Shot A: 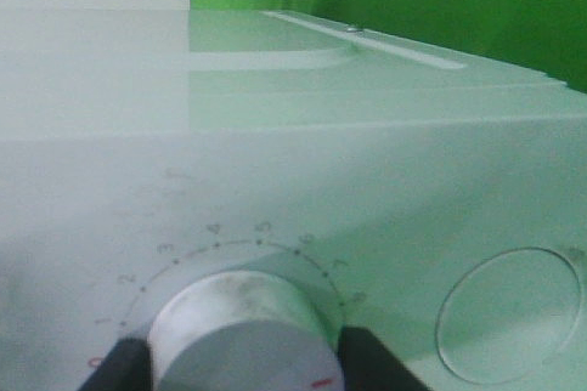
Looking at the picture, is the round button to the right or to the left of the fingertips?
Right.

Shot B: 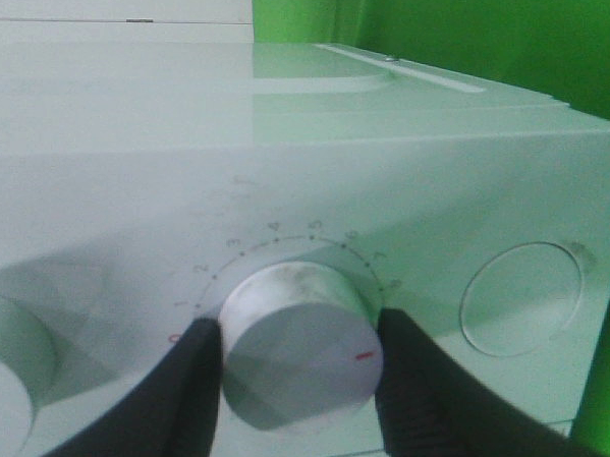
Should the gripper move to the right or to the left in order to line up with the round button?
Right.

